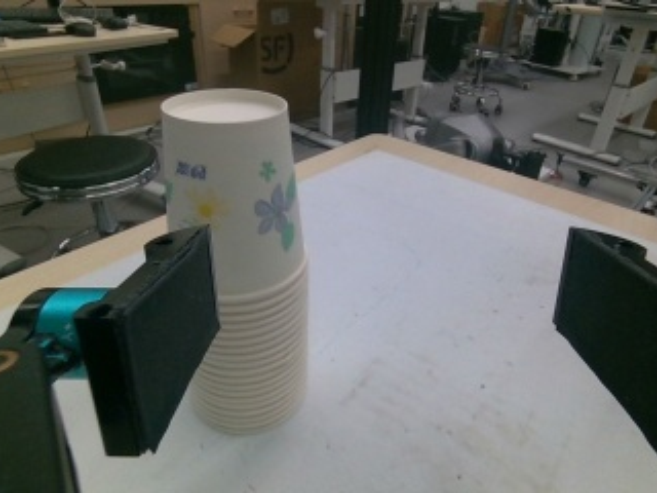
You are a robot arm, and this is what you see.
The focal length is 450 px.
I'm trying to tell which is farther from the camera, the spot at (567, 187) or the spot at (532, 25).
The spot at (532, 25).
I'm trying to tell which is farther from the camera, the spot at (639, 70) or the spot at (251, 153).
The spot at (639, 70).
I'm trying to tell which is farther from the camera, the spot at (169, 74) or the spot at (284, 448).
The spot at (169, 74).
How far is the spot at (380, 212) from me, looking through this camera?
0.49 meters.
